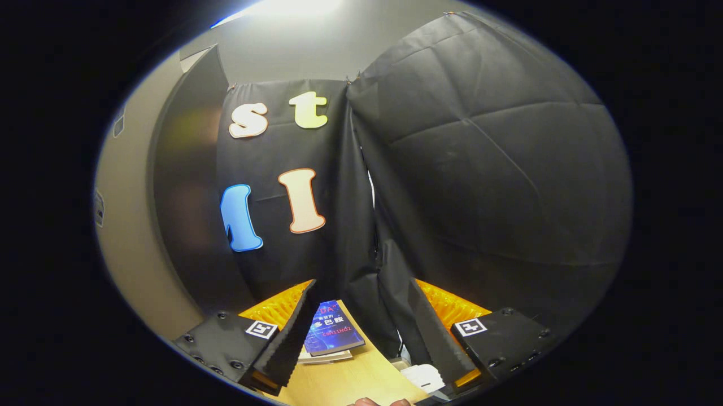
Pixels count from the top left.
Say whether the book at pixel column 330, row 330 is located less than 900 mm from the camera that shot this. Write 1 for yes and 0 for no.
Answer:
1
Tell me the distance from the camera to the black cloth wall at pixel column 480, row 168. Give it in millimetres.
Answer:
332 mm.
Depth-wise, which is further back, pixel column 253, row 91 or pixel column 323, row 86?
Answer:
Pixel column 323, row 86.
